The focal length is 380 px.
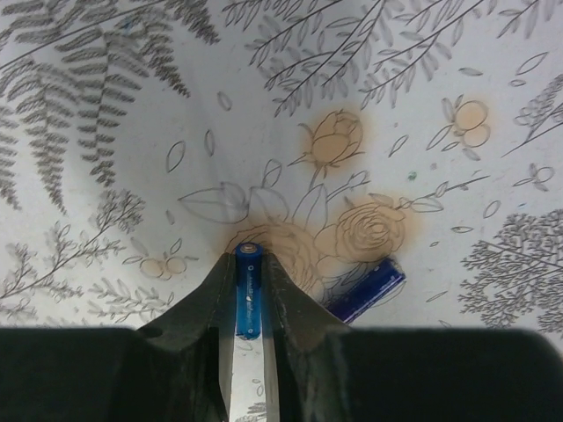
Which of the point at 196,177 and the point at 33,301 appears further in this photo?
the point at 33,301

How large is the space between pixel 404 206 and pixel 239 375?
0.359 feet

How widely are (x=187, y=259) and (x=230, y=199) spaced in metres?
0.03

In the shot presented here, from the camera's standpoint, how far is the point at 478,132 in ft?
0.44

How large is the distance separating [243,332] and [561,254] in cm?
13.0

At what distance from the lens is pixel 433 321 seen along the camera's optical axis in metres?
0.17

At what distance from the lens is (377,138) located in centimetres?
13.3

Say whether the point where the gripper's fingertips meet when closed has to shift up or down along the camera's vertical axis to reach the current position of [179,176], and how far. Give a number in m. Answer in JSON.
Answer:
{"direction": "up", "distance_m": 0.033}

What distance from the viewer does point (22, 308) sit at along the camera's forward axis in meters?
0.16

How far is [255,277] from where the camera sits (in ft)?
0.48

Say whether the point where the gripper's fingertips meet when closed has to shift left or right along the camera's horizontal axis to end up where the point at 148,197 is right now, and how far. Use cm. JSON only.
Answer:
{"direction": "left", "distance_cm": 3.7}

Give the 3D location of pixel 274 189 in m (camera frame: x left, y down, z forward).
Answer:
(0.003, -0.008, 0.139)

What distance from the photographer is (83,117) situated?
125mm

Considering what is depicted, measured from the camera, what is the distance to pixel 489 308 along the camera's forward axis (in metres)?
0.17

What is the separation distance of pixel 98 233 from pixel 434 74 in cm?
13.2

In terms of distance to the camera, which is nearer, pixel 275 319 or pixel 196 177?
pixel 275 319

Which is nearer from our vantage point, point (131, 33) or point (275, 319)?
point (275, 319)

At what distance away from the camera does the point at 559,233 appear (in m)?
0.15

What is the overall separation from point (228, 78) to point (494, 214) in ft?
0.36

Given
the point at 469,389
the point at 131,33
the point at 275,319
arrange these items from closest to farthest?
the point at 469,389 → the point at 275,319 → the point at 131,33

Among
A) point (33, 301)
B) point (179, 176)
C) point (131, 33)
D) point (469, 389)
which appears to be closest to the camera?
point (469, 389)

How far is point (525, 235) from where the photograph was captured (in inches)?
5.95

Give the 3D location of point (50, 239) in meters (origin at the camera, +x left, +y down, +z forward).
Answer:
(0.092, 0.011, 0.144)

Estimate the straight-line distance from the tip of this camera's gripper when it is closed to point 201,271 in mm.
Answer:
21

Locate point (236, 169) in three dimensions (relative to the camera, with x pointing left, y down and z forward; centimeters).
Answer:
(1.6, -1.5, 13.5)

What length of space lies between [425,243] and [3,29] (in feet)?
0.53

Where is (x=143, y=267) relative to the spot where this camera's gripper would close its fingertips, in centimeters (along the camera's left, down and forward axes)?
(4.3, 0.3, 0.3)
